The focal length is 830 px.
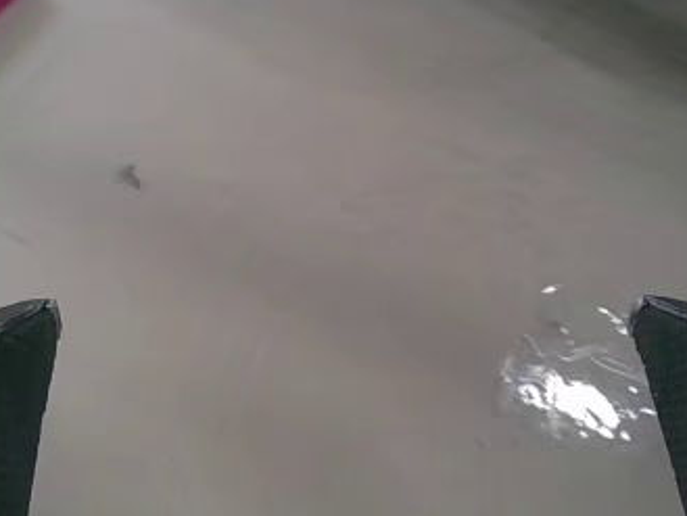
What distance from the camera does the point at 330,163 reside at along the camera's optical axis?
229 mm

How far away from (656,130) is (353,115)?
0.103 meters

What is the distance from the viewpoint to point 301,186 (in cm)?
22.1

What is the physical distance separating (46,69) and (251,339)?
0.337 ft

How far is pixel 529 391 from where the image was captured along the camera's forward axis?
0.201 meters

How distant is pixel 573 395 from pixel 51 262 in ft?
0.423

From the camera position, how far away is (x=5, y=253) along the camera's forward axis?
0.188 meters

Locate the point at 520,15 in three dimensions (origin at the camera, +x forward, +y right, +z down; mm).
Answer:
(293, 61, -83)

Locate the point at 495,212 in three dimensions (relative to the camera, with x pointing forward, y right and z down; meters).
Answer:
(0.234, 0.042, -0.013)

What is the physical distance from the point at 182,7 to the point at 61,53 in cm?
4.3

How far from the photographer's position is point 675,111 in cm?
28.5

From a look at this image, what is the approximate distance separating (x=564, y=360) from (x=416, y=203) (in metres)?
0.056

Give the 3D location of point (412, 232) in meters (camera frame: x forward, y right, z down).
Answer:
(0.221, 0.018, -0.006)

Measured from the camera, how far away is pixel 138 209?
0.204 m

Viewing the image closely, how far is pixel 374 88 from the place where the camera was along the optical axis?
0.252m

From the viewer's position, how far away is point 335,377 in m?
0.188

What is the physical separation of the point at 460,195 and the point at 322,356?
0.070m

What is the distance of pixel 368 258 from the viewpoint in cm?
21.2
